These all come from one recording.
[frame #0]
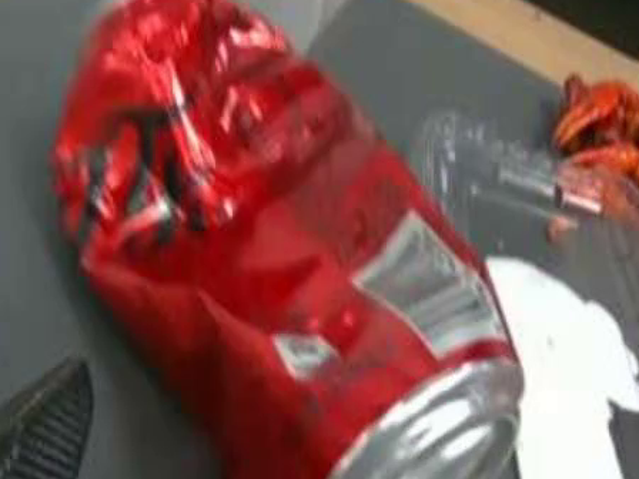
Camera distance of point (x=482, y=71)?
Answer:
Around 41.5 cm.
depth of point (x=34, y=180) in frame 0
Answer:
It's roughly 20.4 cm from the lens.
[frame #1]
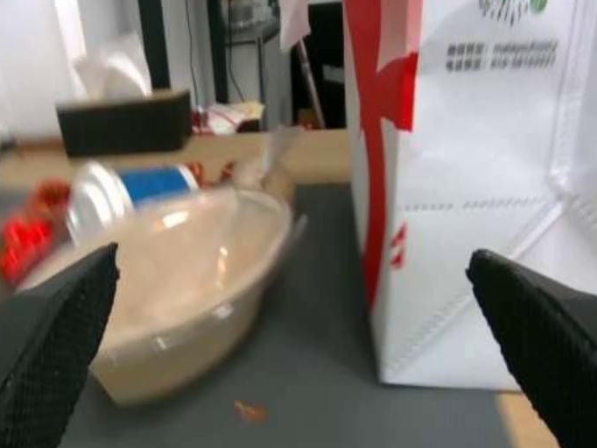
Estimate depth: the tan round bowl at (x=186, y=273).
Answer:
The depth is 35.0 cm.
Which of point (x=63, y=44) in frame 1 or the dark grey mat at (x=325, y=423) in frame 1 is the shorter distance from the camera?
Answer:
That's the dark grey mat at (x=325, y=423) in frame 1.
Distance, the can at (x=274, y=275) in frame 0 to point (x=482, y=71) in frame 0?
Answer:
Just about 29.3 cm.
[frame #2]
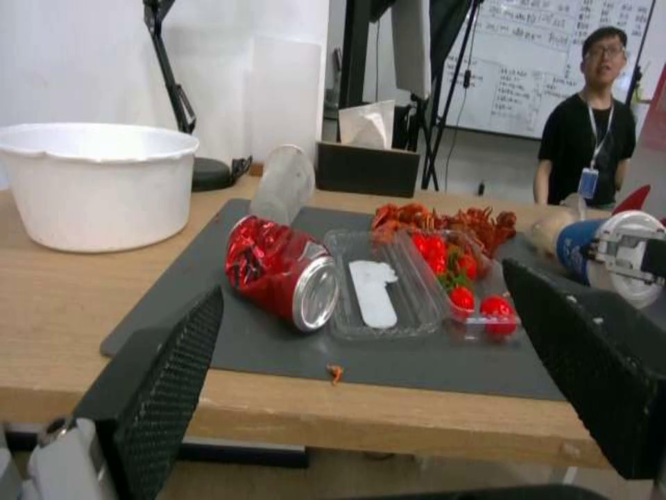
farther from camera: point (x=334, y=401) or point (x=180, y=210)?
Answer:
Farther: point (x=180, y=210)
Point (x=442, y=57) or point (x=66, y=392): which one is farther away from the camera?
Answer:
point (x=442, y=57)
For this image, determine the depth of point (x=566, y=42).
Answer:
Looks like 242.9 cm.
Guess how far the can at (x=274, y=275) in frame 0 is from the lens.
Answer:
Roughly 15.3 cm.
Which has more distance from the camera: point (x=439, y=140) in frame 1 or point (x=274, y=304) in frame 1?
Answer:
Point (x=274, y=304) in frame 1 is more distant.
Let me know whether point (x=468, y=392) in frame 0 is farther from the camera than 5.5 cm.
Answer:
Yes.
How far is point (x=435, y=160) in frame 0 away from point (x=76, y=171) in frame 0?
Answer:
Around 15.1 cm, point to point.
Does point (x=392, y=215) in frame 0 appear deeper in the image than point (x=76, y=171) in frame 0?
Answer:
No.
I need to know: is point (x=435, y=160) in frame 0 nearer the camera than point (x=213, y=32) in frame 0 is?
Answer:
No.
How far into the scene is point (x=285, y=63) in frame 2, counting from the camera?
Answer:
74.6 cm or so.
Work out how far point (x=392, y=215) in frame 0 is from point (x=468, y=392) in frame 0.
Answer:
Estimated: 4.2 cm.
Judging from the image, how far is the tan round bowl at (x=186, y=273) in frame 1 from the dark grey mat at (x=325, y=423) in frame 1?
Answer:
About 15.3 cm, straight-line.
